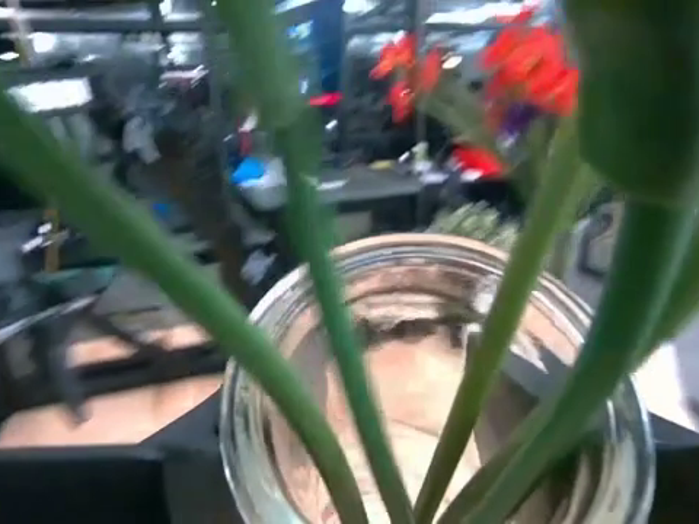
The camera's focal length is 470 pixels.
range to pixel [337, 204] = 46.6 inches
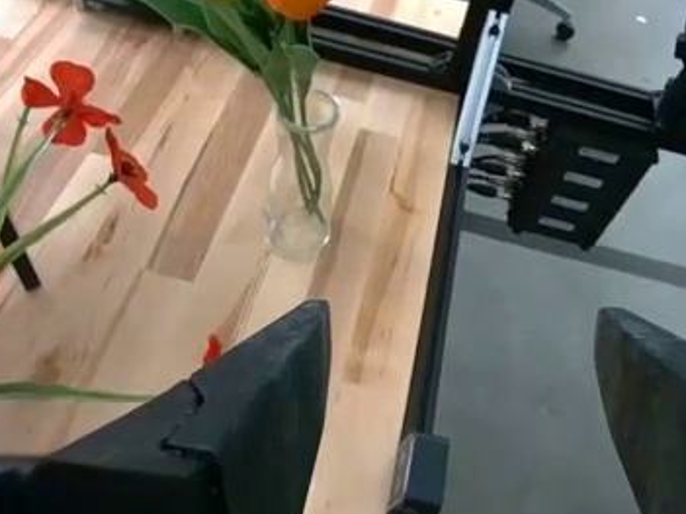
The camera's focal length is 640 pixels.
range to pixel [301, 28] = 12.6 inches
